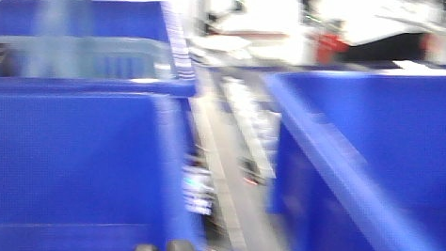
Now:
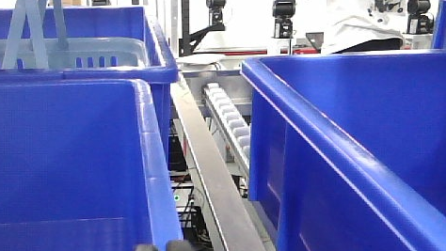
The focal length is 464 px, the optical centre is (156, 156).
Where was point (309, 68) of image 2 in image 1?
[332, 85]
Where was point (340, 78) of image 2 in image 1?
[363, 96]
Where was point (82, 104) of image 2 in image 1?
[105, 116]
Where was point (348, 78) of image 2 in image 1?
[371, 96]
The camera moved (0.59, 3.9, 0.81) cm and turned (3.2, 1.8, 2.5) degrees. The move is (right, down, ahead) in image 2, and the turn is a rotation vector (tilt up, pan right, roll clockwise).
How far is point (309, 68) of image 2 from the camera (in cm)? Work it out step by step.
Same point in image 1: (332, 85)
Lens distortion: small
Corrected for the turn = (332, 85) rotated by (-3.2, -1.8, -2.5) degrees = (312, 105)
Parallax in y = 105 - 68 = 37 px
Pixels from centre = 105 - 156 = -51 px
Depth = (focal length · move down - pixels from centre · move ahead) / parallax = (464 · 3.9 - (-51) · 0.81) / 37 = (1809.6 - (-41.31)) / 37 = 1850.91 / 37 = 50.0 cm
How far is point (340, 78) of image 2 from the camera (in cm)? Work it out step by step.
Same point in image 1: (363, 96)
Lens distortion: small
Corrected for the turn = (363, 96) rotated by (-3.2, -1.8, -2.5) degrees = (342, 114)
Parallax in y = 114 - 78 = 36 px
Pixels from centre = 114 - 156 = -42 px
Depth = (focal length · move down - pixels from centre · move ahead) / parallax = (464 · 3.9 - (-42) · 0.81) / 36 = (1809.6 - (-34.02)) / 36 = 1843.62 / 36 = 51.2 cm
